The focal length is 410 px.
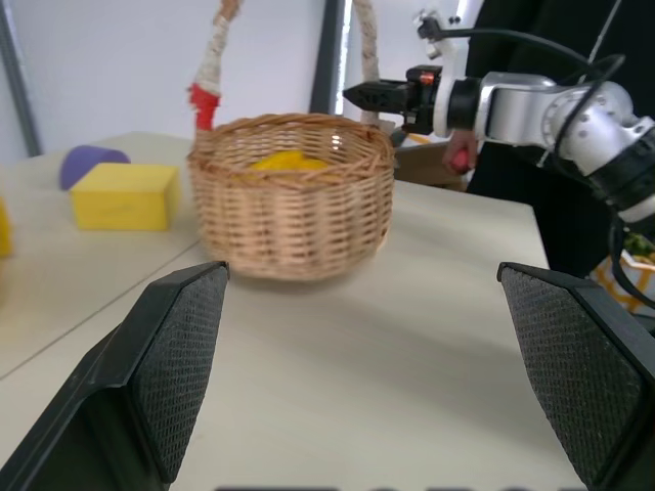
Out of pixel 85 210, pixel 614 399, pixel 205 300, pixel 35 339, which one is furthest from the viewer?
pixel 85 210

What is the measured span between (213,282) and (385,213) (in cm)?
31.8

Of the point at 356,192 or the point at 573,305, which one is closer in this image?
the point at 573,305

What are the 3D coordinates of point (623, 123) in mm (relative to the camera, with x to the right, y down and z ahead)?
(229, -97, 308)

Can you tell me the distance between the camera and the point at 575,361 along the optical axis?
2.83 inches

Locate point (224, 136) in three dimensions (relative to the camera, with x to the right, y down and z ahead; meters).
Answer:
(-0.110, -0.120, 0.433)

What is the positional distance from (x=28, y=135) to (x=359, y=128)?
0.789m

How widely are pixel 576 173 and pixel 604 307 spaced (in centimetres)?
33.7

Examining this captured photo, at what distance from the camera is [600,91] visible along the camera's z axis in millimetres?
305

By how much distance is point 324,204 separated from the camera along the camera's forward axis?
33.7 cm

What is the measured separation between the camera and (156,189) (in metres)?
0.471

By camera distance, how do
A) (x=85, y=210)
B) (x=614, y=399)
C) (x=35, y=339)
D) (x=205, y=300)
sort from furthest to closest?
1. (x=85, y=210)
2. (x=35, y=339)
3. (x=205, y=300)
4. (x=614, y=399)

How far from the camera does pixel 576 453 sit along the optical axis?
0.072 metres

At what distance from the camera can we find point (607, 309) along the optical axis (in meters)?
0.070

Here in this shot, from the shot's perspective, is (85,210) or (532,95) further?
(85,210)

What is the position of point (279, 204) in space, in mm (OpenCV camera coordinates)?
(-38, -36, 331)

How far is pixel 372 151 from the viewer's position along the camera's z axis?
1.391ft

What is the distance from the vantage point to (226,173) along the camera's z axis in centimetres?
33.3

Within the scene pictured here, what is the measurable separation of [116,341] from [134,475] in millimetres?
21

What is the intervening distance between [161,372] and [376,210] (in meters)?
0.325

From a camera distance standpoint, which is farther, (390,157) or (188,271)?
(390,157)

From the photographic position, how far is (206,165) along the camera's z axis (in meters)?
0.347
